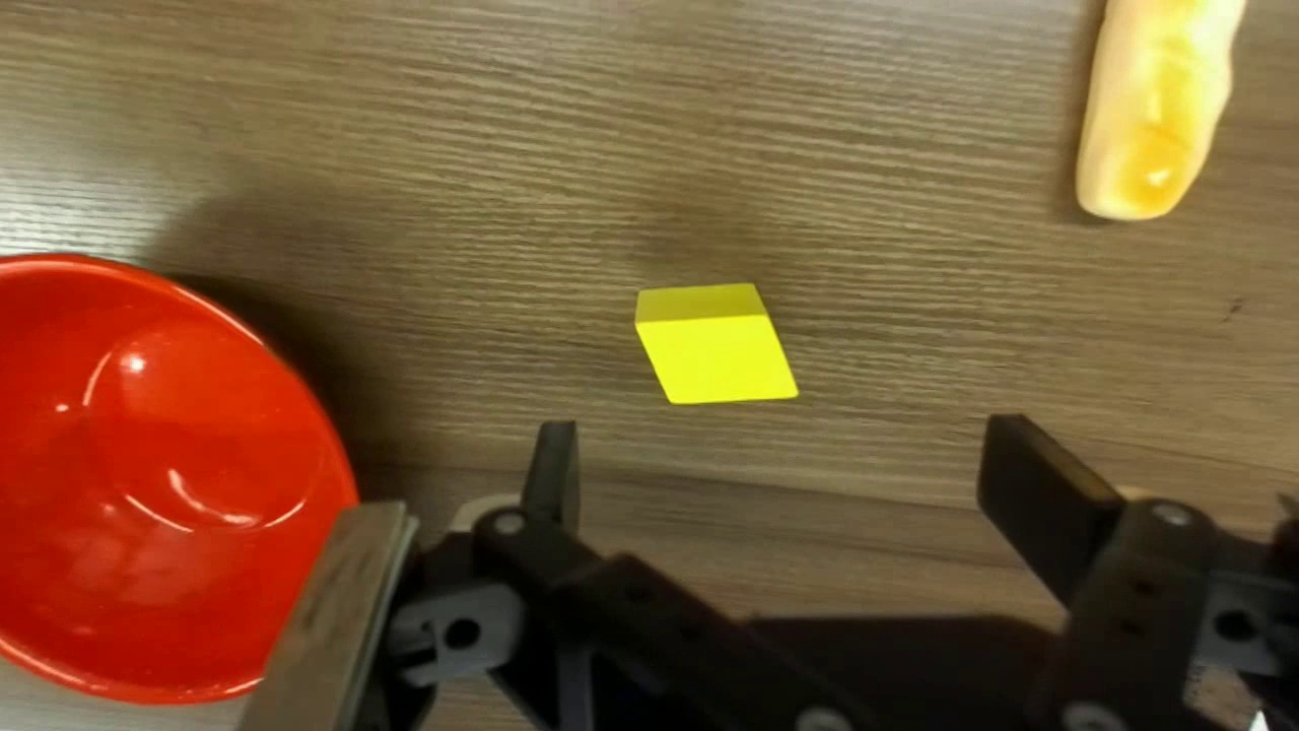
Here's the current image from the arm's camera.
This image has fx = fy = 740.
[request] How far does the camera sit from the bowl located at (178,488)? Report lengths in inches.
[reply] About 11.6 in
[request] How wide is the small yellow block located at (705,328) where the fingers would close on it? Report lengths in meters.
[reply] About 0.041 m
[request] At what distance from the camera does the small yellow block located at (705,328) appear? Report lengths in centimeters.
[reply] About 22.8 cm
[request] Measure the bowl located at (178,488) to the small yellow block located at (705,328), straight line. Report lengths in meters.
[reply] About 0.223 m
